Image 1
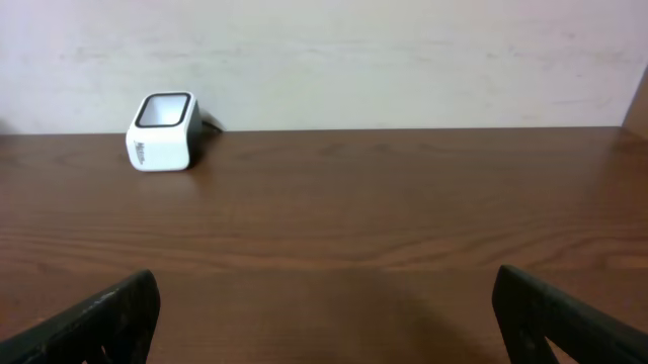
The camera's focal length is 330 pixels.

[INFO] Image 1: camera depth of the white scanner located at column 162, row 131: 458 mm
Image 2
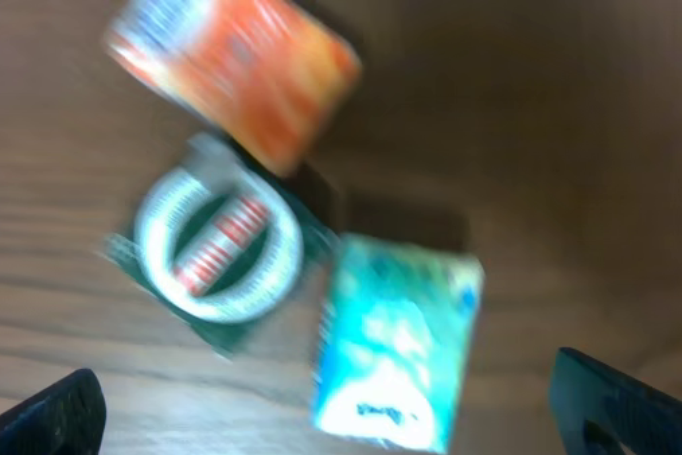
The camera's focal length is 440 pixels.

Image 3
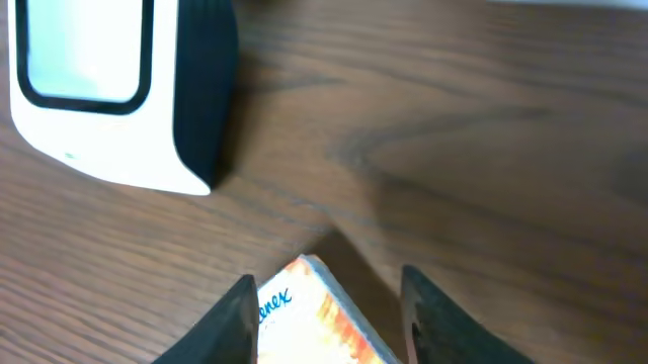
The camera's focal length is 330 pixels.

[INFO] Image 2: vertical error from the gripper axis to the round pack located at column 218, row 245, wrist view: 3 mm up
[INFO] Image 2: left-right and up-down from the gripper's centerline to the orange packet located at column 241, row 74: 23 mm to the left, 62 mm up
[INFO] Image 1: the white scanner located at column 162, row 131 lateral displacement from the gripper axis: 225 mm to the left
